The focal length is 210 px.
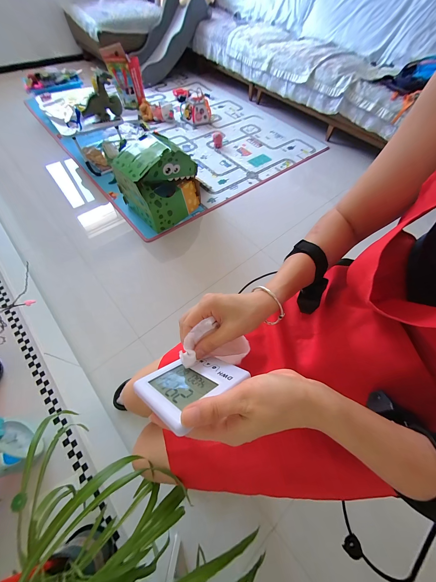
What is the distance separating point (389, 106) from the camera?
1.666 meters

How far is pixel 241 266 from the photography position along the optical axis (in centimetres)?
124.7

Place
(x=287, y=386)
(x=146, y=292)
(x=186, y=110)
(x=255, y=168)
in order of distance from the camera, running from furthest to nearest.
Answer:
(x=186, y=110) > (x=255, y=168) > (x=146, y=292) > (x=287, y=386)

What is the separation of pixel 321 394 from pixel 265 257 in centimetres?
116.0

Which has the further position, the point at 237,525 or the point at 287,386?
the point at 237,525

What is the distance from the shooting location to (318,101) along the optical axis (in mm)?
2010

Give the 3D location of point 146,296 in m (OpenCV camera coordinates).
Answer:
(-0.409, 0.032, 1.184)

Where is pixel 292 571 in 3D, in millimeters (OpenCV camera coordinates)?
(292, 1097, 813)

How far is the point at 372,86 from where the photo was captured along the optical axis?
1723 mm

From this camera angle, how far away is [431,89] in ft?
0.640

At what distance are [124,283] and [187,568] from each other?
112.4 cm

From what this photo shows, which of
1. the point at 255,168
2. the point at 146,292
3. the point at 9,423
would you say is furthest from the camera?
the point at 255,168

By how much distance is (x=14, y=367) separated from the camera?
62.1 centimetres

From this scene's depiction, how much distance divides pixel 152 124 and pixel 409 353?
2496 millimetres

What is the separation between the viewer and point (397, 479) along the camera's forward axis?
16.5 cm

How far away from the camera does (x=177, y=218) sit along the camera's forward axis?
139.2 cm

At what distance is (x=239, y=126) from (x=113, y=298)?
2.280m

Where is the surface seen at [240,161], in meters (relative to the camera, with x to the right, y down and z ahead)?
(0.208, -1.170, 1.884)

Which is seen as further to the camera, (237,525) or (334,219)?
(237,525)

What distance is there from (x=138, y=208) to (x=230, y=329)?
1336 mm

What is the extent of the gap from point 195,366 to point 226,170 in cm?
196.6

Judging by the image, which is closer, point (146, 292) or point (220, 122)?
point (146, 292)

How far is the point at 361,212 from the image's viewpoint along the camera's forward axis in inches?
11.91
